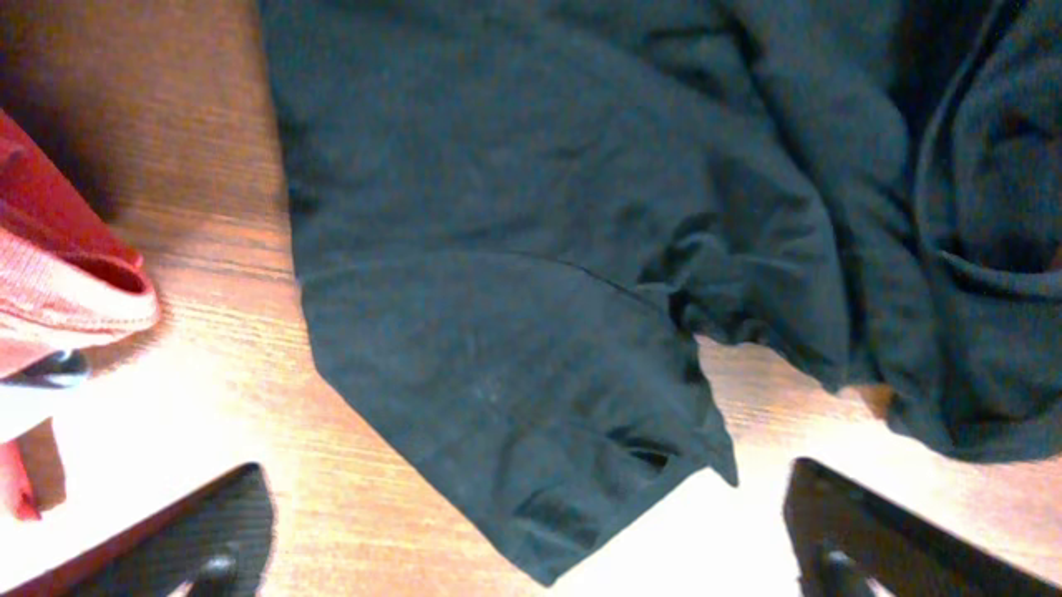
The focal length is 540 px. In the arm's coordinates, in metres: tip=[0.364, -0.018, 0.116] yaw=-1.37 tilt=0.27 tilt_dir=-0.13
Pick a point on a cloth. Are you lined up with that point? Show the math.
Cloth: at (603, 176)
Where the gripper would land: (502, 323)
Offset right in the picture ≈ 0.038 m
Offset up in the picture ≈ 0.058 m
Picture right, in the arm's axes = (cos(yaw), sin(yaw)) = (cos(-1.37), sin(-1.37)) = (0.199, -0.980)
Picture up, in the arm's axes = (-sin(yaw), cos(yaw)) = (0.980, 0.199)
Move = offset right * picture right + offset up * picture up = 0.038 * (0.199, -0.980) + 0.058 * (0.980, 0.199) = (0.064, -0.026) m
New position = tip + move = (0.364, -0.018) + (0.064, -0.026) = (0.428, -0.044) m
Distance to move = sqrt(0.064^2 + (-0.026)^2) = 0.069 m
Lined up (within 0.02 m)? 0.069 >= 0.02, so no
